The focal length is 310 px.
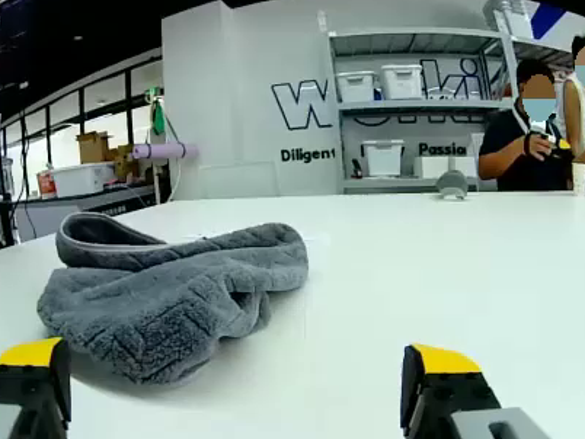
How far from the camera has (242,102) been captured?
9.263 ft

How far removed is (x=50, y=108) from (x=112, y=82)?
158.9cm

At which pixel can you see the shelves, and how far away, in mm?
[400, 119], 2582 mm

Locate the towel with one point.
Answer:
(169, 294)

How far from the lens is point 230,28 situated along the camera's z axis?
2625 mm

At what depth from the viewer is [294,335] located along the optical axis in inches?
10.38

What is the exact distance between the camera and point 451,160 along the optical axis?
2082mm

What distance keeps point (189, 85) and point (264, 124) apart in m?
0.846

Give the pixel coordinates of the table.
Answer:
(496, 276)

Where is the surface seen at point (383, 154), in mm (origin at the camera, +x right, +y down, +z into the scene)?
(715, -483, 2267)

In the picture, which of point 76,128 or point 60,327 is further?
point 76,128

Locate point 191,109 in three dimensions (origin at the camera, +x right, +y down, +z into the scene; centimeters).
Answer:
(-96.6, -107.7, 274.2)

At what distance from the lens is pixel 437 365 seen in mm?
85

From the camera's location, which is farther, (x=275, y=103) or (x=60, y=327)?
(x=275, y=103)

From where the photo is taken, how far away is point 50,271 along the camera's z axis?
1.310ft

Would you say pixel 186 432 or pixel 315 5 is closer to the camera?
pixel 186 432

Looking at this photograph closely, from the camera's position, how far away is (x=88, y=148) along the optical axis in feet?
7.944

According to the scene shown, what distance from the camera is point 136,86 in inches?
133.23

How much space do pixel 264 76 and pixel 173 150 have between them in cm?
114.1

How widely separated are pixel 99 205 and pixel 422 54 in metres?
3.126
